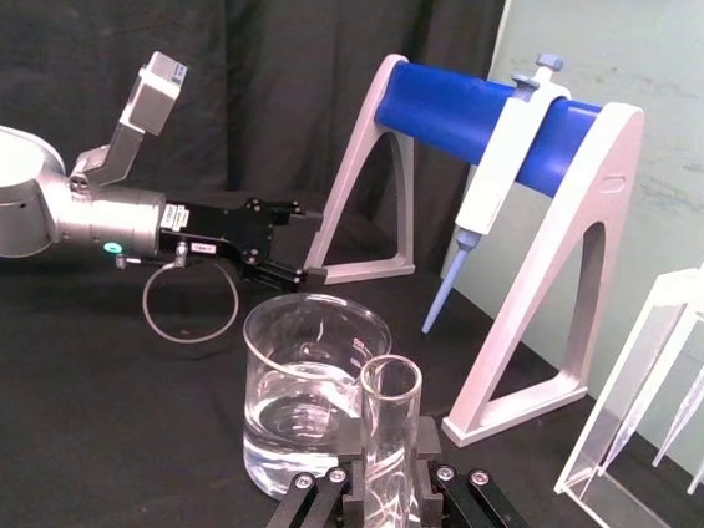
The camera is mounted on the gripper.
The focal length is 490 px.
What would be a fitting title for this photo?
Robot Arms at a Lab Bench
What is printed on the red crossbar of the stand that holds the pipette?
The crossbar is blue, with no visible printing.
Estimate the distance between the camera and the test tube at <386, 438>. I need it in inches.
5.1 inches
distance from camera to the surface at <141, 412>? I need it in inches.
15.2 inches
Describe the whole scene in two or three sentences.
A laboratory-style setup sits on a black surface, with a gripper in the foreground holding a clear glass tube beside a glass container of clear liquid. A silver robot arm with a black gripper reaches in from the left, and a pipette hangs on a stand behind the glassware. A clear rack holding plastic pipette tips or droppers is partly visible at the right, with a dark curtain and a pale wall in the background.
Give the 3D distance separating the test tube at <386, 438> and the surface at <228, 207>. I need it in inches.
29.0 inches
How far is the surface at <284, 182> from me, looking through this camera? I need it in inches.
36.7 inches
